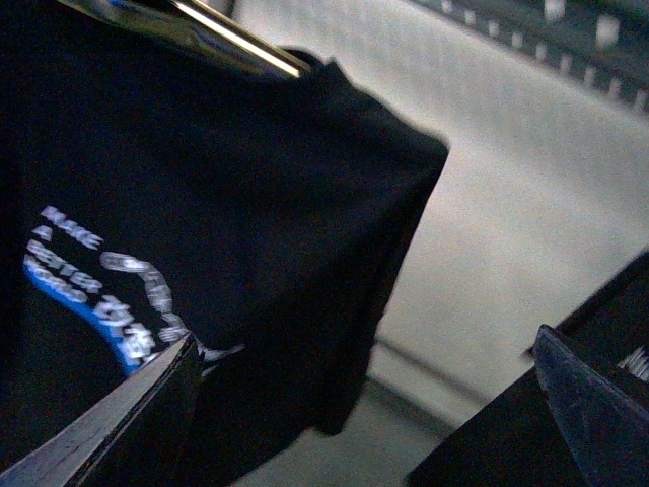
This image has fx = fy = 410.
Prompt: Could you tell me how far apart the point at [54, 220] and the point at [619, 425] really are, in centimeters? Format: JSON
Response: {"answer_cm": 39.0}

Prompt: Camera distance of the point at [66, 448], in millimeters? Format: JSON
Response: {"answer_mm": 65}

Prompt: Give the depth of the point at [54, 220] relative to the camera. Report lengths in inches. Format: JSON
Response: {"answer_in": 13.3}

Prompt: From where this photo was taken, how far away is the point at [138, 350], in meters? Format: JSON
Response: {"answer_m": 0.331}

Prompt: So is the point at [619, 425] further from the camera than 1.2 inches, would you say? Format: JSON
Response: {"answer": true}

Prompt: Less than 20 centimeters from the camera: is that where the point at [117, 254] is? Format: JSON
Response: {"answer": false}

